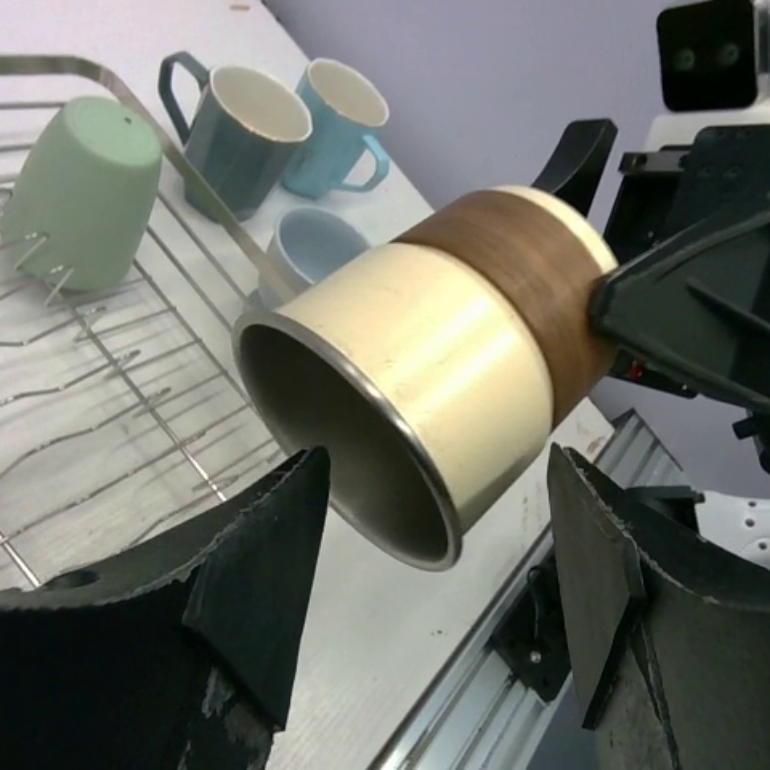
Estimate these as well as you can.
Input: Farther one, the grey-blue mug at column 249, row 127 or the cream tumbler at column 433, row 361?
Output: The grey-blue mug
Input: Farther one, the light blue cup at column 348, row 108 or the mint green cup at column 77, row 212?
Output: The light blue cup
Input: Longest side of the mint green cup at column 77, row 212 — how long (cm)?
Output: 12.1 centimeters
